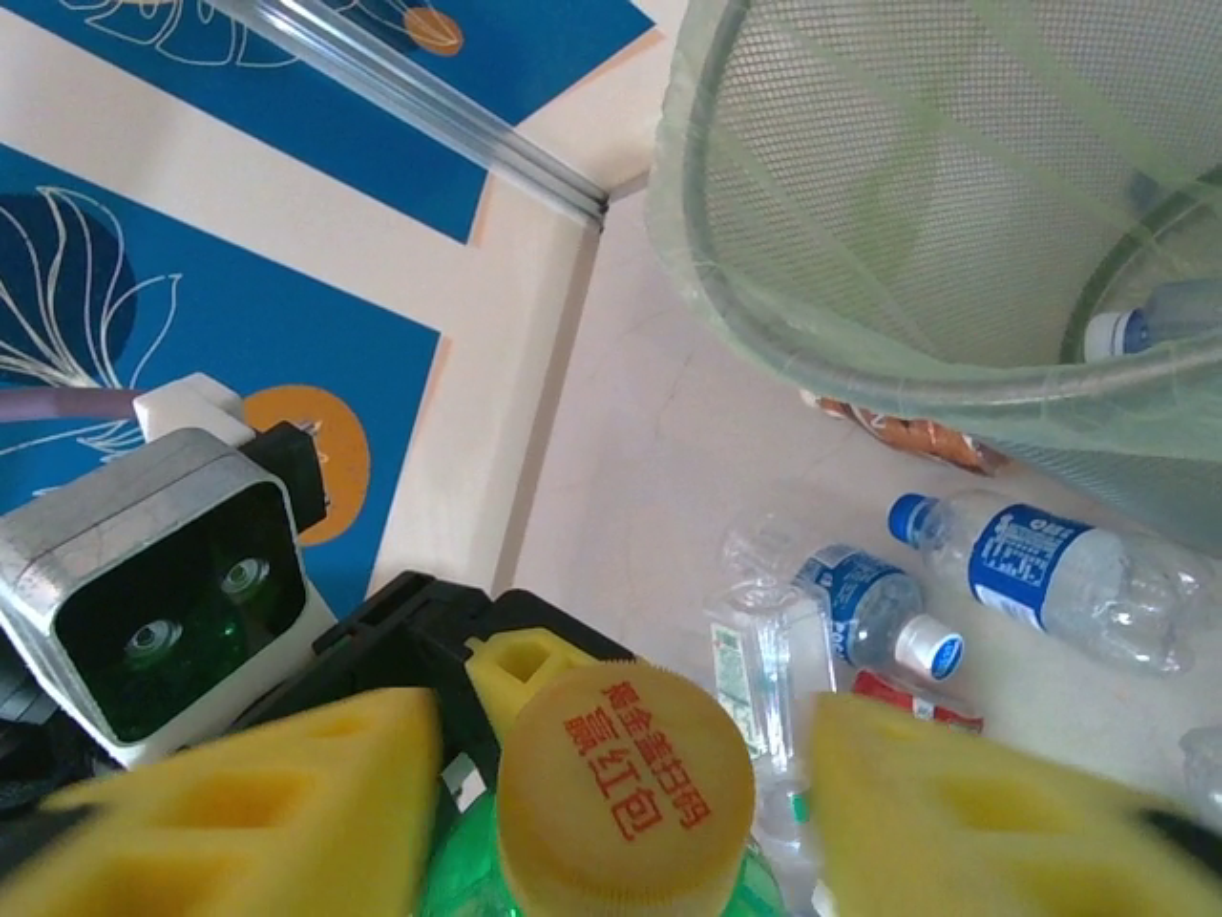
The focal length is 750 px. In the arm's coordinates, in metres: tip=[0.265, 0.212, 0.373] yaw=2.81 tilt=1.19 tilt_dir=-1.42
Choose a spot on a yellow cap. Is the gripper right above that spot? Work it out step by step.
Yellow cap: pixel (625, 788)
Where the gripper would land: (618, 726)
Offset right in the image ~ 0.009 m
Offset up in the image ~ -0.008 m
Image right, in the arm's axes = (cos(yaw), sin(yaw)) = (cos(2.81), sin(2.81)) = (-0.946, 0.326)
Image up, in the arm's axes = (-sin(yaw), cos(yaw)) = (-0.326, -0.946)
Move = offset right * image right + offset up * image up = 0.009 * (-0.946, 0.326) + (-0.008) * (-0.326, -0.946) = (-0.006, 0.011) m
Goal = tip + move = (0.265, 0.212) + (-0.006, 0.011) = (0.259, 0.223) m
Distance to move = sqrt((-0.006)**2 + 0.011**2) = 0.013 m
Lined up (within 0.02 m)? 0.013 < 0.02, so yes
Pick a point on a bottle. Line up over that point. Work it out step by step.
Bottle: pixel (1121, 597)
Where the gripper would land: (618, 726)
Offset right in the image ~ -0.017 m (measured in the arm's xy plane; from this camera angle, the point appears right of the landing spot)
Offset up in the image ~ 0.087 m
Image right, in the arm's axes = (cos(yaw), sin(yaw)) = (cos(2.81), sin(2.81)) = (-0.946, 0.326)
Image up, in the arm's axes = (-sin(yaw), cos(yaw)) = (-0.326, -0.946)
Move = offset right * image right + offset up * image up = -0.017 * (-0.946, 0.326) + 0.087 * (-0.326, -0.946) = (-0.012, -0.088) m
Goal = tip + move = (0.265, 0.212) + (-0.012, -0.088) = (0.253, 0.124) m
Distance to move = sqrt((-0.012)**2 + (-0.088)**2) = 0.089 m
Lined up before moving (within 0.02 m)? 0.089 >= 0.02, so no
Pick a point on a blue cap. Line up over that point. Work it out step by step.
Blue cap: pixel (909, 511)
Where the gripper would land: (618, 726)
Offset right in the image ~ -0.114 m (measured in the arm's xy plane; from this camera angle, the point appears right of the landing spot)
Offset up in the image ~ 0.167 m
Image right, in the arm's axes = (cos(yaw), sin(yaw)) = (cos(2.81), sin(2.81)) = (-0.946, 0.326)
Image up, in the arm's axes = (-sin(yaw), cos(yaw)) = (-0.326, -0.946)
Move = offset right * image right + offset up * image up = -0.114 * (-0.946, 0.326) + 0.167 * (-0.326, -0.946) = (0.053, -0.195) m
Goal = tip + move = (0.265, 0.212) + (0.053, -0.195) = (0.318, 0.017) m
Distance to move = sqrt(0.053**2 + (-0.195)**2) = 0.202 m
Lined up before moving (within 0.02 m)? 0.202 >= 0.02, so no
